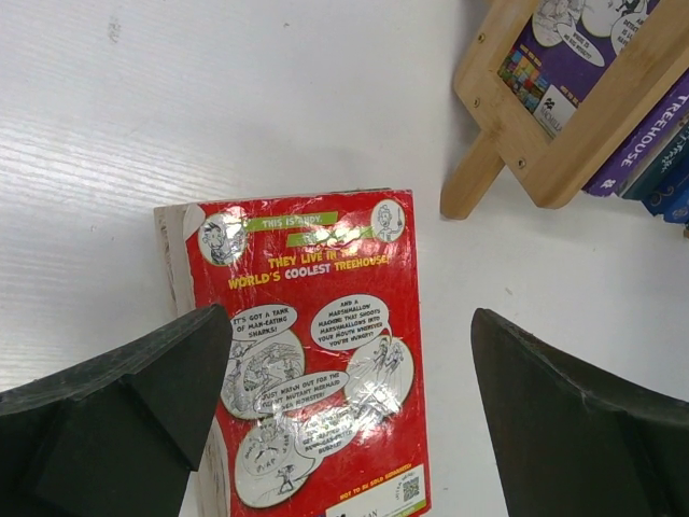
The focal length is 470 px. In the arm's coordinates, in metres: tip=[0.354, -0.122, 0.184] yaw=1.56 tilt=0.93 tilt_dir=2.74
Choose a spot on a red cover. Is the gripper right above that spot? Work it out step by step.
Red cover: at (301, 261)
Going straight down, the gripper lands at: (280, 290)
Gap right in the picture: about 0.011 m
Gap up in the picture: about 0.013 m
Picture right, in the arm's axes = (cos(yaw), sin(yaw)) = (cos(1.56), sin(1.56)) = (0.011, 1.000)
Picture up, in the arm's axes = (-sin(yaw), cos(yaw)) = (-1.000, 0.011)
Move = gap right * picture right + gap up * picture up = 0.011 * (0.011, 1.000) + 0.013 * (-1.000, 0.011) = (-0.013, 0.011) m
New position = tip + move = (0.354, -0.122) + (-0.013, 0.011) = (0.341, -0.111) m
Length of the move = sqrt((-0.013)^2 + 0.011^2) = 0.017 m
Lined up (within 0.02 m)? 0.017 < 0.02, so yes
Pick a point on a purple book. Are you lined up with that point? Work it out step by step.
Purple book: at (685, 94)
Going straight down, the gripper lands at: (280, 290)
Gap right in the picture: about 0.194 m
Gap up in the picture: about 0.099 m
Picture right, in the arm's axes = (cos(yaw), sin(yaw)) = (cos(1.56), sin(1.56)) = (0.011, 1.000)
Picture up, in the arm's axes = (-sin(yaw), cos(yaw)) = (-1.000, 0.011)
Move = gap right * picture right + gap up * picture up = 0.194 * (0.011, 1.000) + 0.099 * (-1.000, 0.011) = (-0.097, 0.195) m
New position = tip + move = (0.354, -0.122) + (-0.097, 0.195) = (0.257, 0.073) m
Length of the move = sqrt((-0.097)^2 + 0.195^2) = 0.218 m
Lined up (within 0.02 m)? 0.218 >= 0.02, so no
